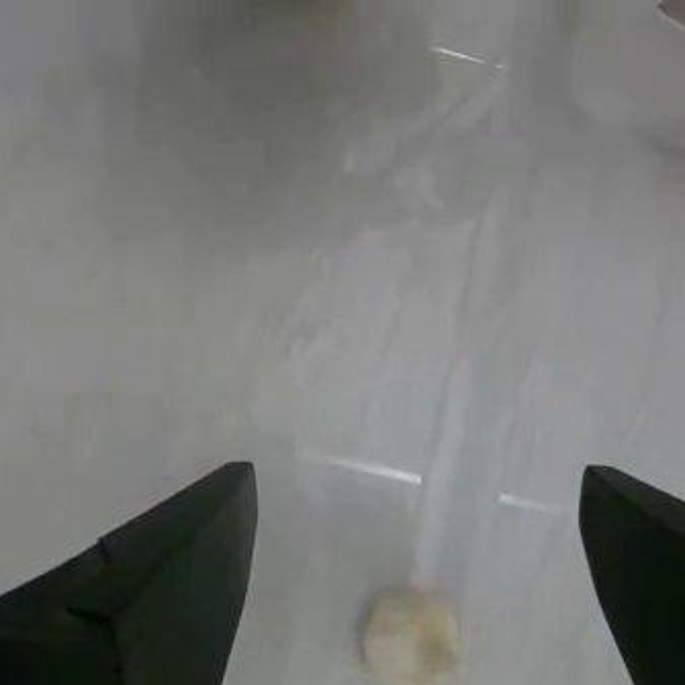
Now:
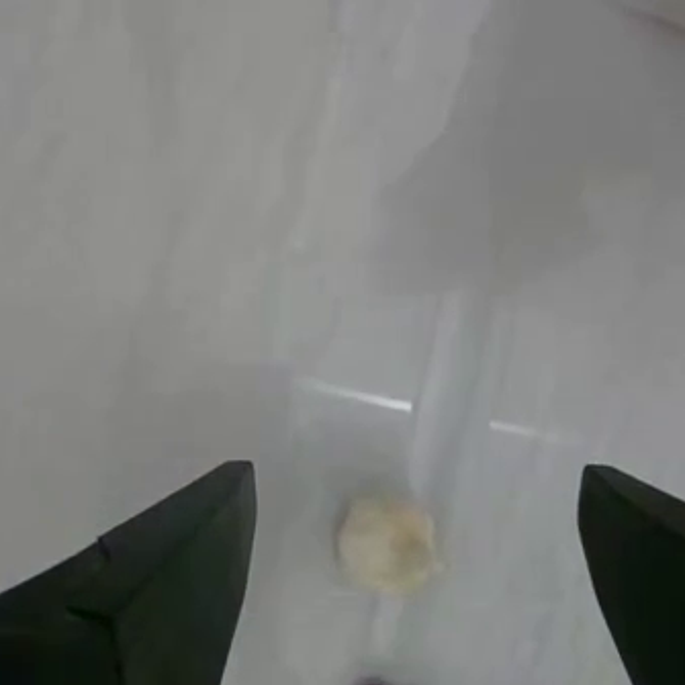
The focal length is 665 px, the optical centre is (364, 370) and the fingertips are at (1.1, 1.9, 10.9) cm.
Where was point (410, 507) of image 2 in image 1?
[432, 606]
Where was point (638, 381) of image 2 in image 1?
[648, 464]
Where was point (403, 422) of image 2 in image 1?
[412, 497]
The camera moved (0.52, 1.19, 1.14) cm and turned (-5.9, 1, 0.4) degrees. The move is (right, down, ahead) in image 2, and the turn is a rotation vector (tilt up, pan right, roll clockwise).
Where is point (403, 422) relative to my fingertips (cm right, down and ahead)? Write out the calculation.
Match in image 1: (412, 497)
Lens distortion: small
Without the rotation = (412, 497) rotated by (5.9, -1, -0.4) degrees = (400, 427)
Shift in y = 427 - 422 = 5 px, too small to triangulate
Estimated depth ≈ 23.4 cm
Right of the camera = (x - centre x) · depth / focal length = (403 - 364) · 23.4 / 665 = 1.4 cm
Down from the camera = (y - centre y) · depth / focal length = (422 - 370) · 23.4 / 665 = 1.8 cm
Offset = (right, down, depth) - fingertips = (1.4, 1.8, 23.4) - (1.1, 1.9, 10.9) = (0.3, -0.1, 12.5) cm
Between the fingers? no
